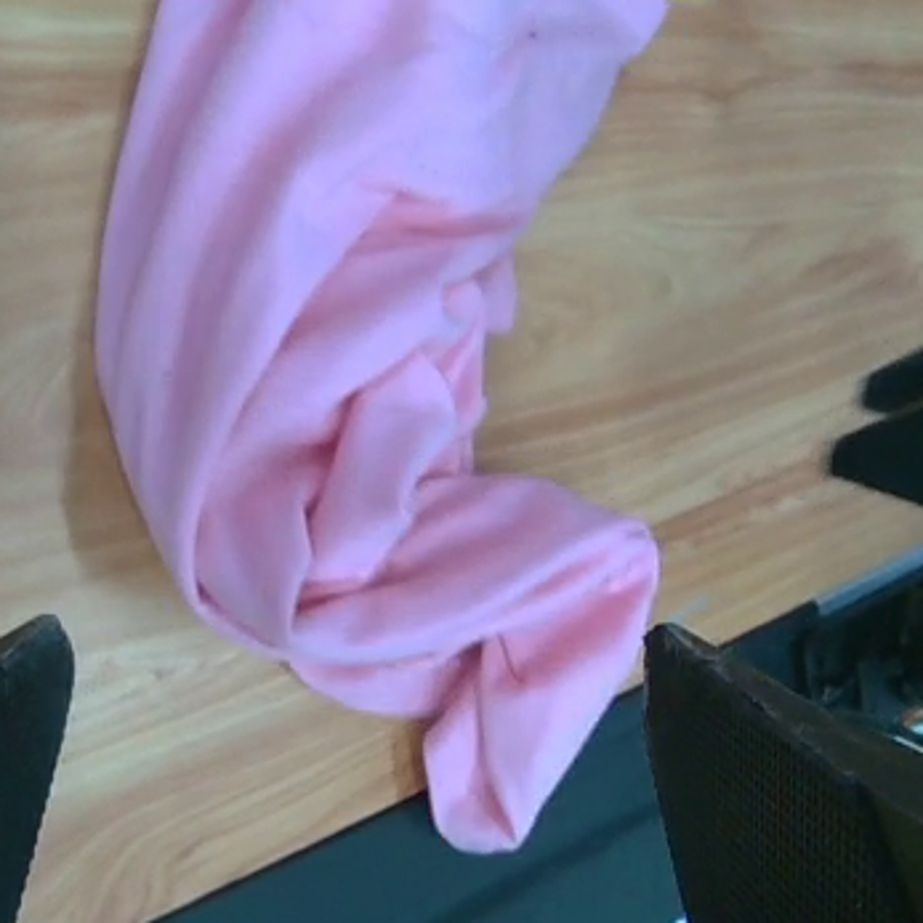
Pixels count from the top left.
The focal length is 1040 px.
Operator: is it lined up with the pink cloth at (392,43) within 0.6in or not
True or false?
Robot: False.
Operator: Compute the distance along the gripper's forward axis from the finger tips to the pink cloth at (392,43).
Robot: About 23.8cm.
